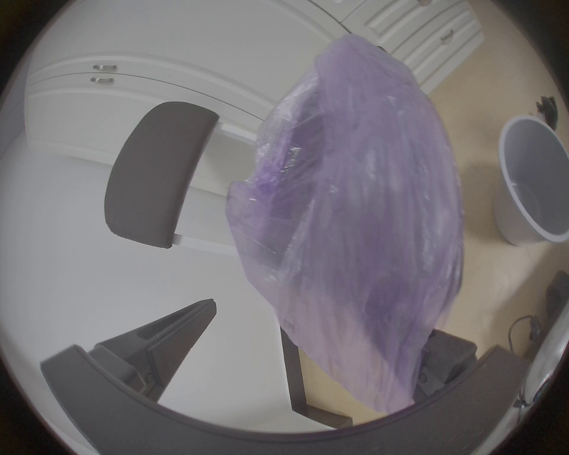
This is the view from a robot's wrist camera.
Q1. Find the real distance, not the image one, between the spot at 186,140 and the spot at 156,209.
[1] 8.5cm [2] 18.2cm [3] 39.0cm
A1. 2

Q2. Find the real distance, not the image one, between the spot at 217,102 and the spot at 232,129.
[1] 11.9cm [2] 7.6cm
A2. 1

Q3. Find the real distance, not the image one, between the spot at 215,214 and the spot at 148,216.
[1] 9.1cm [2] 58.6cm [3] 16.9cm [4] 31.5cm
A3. 2

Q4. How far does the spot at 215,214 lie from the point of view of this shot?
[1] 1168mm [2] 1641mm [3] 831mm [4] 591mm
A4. 3

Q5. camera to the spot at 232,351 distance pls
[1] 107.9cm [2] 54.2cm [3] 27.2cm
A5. 2

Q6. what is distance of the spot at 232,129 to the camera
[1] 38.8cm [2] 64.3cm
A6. 1

